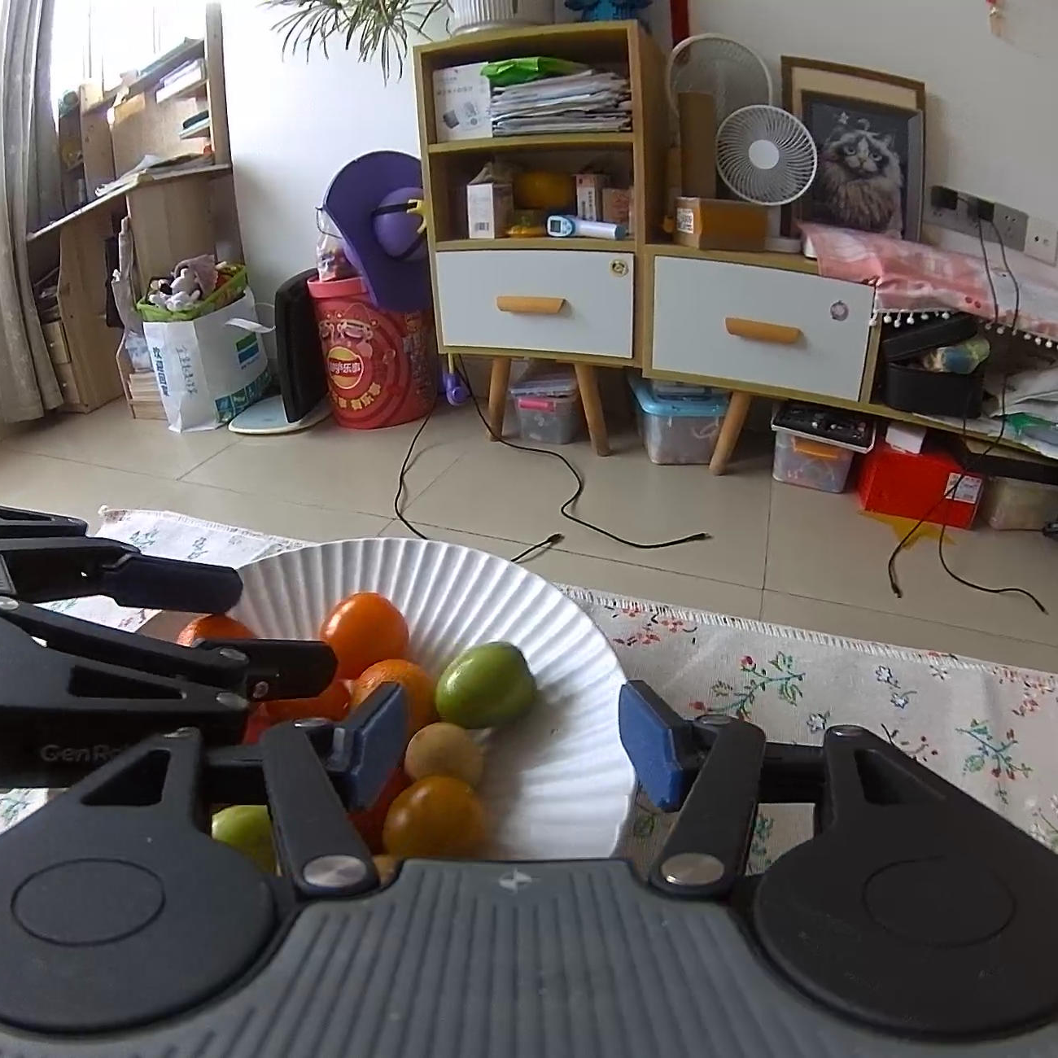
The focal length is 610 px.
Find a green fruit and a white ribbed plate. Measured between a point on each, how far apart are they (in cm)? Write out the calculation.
Green fruit: at (487, 684), depth ~ 18.7 cm
White ribbed plate: at (556, 791), depth ~ 16.8 cm
Offset in the image plane ~ 3.5 cm
Depth offset = 18.7 - 16.8 = 1.9 cm
Straight-line distance = sqrt(offset in the image plane**2 + depth offset**2) = sqrt(3.5**2 + 1.9**2) = 4.0 cm
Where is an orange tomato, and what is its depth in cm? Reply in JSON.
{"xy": [438, 817], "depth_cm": 14.8}
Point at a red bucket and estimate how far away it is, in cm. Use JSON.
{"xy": [379, 354], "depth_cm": 118.7}
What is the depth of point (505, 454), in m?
1.134
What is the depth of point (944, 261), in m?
0.698
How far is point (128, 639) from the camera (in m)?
0.120
